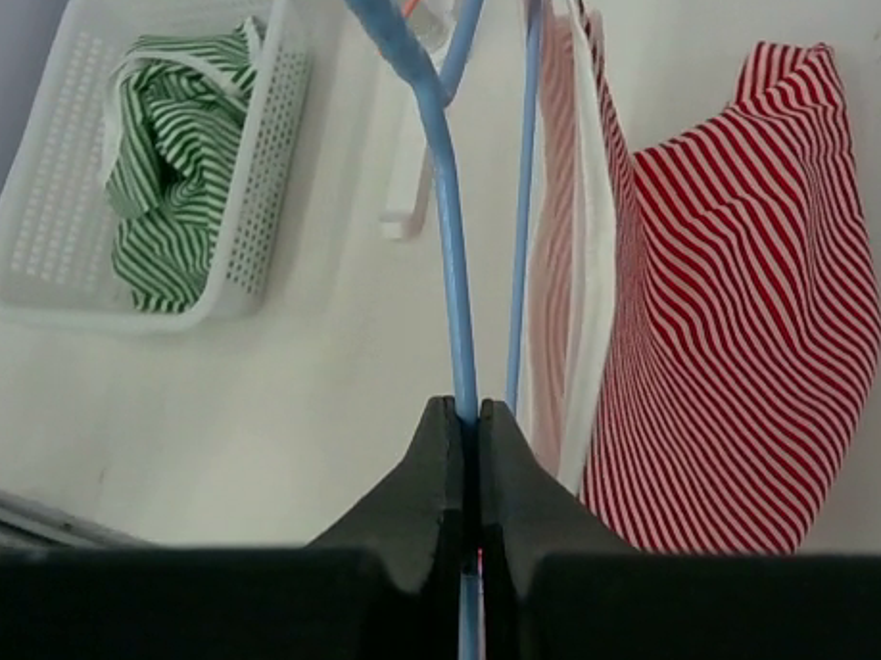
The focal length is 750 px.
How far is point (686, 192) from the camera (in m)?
0.519
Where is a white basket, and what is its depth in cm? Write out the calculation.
Location: (54, 281)
Endpoints: (30, 113), (288, 167)
Apparent span = sqrt((288 - 30)^2 + (167 - 113)^2) = 264 px
Actual span ≈ 25.4 cm
Depth = focal length * actual span / apparent span = 750 * 25.4 / 264 = 72.2 cm
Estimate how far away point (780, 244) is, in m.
0.489
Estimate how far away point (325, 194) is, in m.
0.687
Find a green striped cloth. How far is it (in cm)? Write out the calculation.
Location: (181, 91)
Endpoints: (133, 299), (191, 39)
Apparent span = sqrt((191 - 133)^2 + (299 - 39)^2) = 266 px
Actual span ≈ 25.1 cm
Depth = focal length * actual span / apparent span = 750 * 25.1 / 266 = 70.8 cm
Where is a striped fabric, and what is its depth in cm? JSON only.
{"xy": [745, 338], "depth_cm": 48.2}
